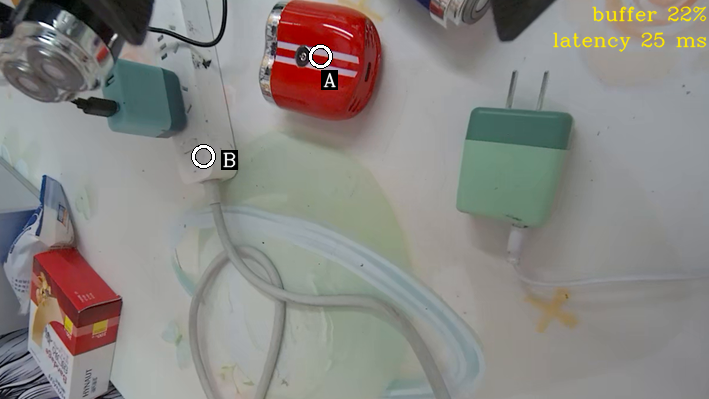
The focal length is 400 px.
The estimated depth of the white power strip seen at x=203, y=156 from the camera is 11.3 inches.
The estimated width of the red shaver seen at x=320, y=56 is 2.6 inches.
